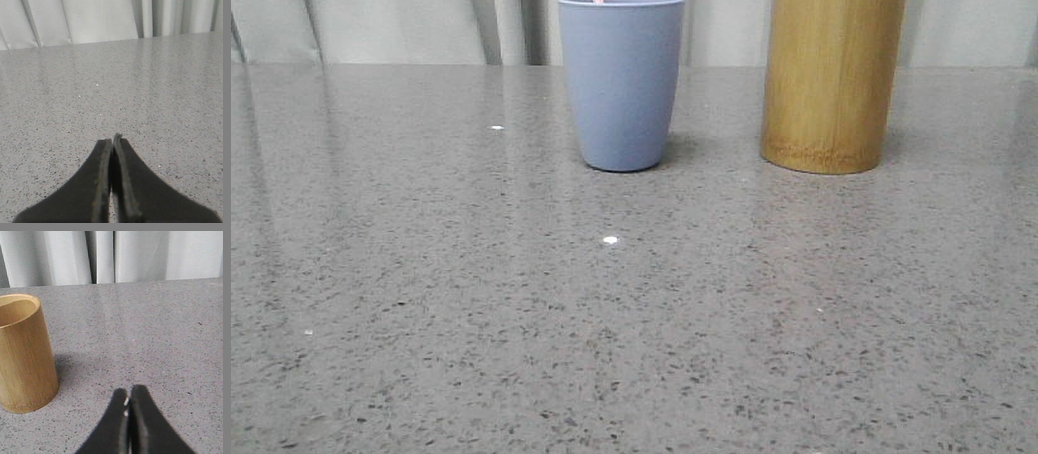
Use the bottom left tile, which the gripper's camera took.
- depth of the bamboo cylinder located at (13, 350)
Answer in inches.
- 14.1 in
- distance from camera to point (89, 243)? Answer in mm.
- 695 mm
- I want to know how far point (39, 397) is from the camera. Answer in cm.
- 41.0 cm
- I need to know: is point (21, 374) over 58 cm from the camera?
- no
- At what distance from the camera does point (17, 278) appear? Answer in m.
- 0.729 m
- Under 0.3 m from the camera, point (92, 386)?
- no
